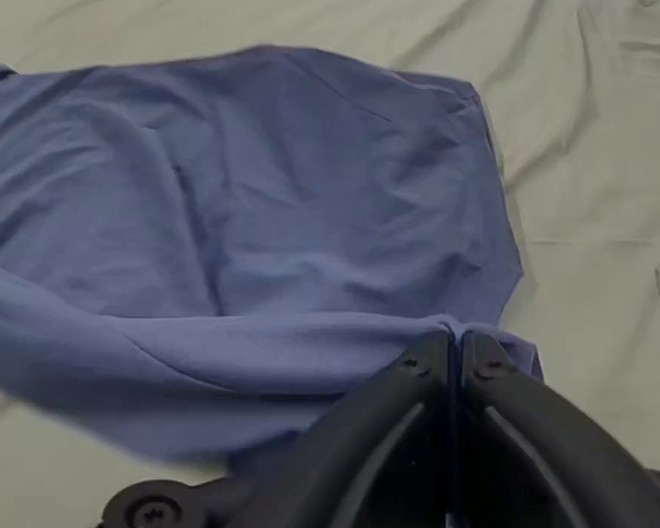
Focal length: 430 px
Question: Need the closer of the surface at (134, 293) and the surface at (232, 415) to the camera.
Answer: the surface at (232, 415)

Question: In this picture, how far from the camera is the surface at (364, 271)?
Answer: 25.5 centimetres

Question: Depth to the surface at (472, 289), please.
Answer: 24.6 centimetres

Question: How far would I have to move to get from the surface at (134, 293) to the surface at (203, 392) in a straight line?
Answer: 10.9 centimetres

